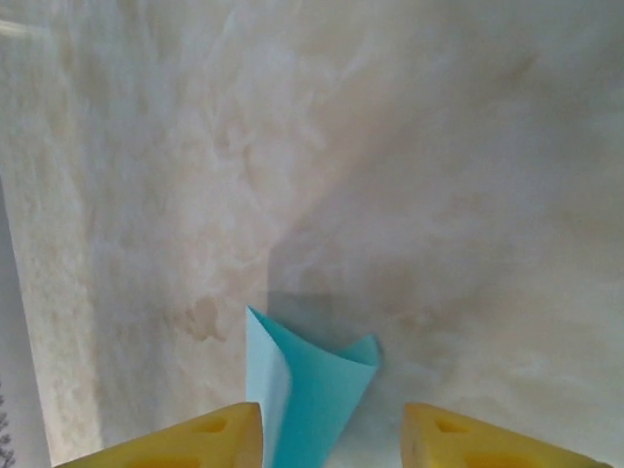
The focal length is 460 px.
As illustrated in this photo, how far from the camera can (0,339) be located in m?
0.684

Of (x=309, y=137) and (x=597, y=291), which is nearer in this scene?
(x=597, y=291)

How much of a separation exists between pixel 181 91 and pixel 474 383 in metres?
0.221

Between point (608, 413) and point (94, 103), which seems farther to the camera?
point (94, 103)

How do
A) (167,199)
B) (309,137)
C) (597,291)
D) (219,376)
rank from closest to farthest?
(597,291), (309,137), (219,376), (167,199)

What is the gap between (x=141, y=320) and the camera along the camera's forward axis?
1.159 ft

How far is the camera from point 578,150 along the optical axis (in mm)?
121

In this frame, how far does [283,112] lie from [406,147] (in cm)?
6.9

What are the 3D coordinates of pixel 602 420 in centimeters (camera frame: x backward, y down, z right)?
(-12.3, 5.3, 8.2)

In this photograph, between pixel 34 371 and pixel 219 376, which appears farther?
pixel 34 371

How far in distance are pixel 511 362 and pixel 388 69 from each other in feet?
0.354

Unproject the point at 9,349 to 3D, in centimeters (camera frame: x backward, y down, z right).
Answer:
(-68.9, 17.3, -45.1)

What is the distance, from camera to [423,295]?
0.534ft

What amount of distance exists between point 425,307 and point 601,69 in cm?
9.0

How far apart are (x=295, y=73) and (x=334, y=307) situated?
10.2cm

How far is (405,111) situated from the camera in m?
0.160

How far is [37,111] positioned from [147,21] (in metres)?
0.267

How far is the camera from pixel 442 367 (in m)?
0.160

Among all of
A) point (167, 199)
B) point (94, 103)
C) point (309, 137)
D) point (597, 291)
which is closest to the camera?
point (597, 291)

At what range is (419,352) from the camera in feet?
0.546

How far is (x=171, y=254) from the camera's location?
0.303 meters

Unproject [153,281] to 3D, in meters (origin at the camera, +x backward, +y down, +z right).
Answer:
(-0.329, 0.034, -0.113)

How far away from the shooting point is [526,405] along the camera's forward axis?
138mm
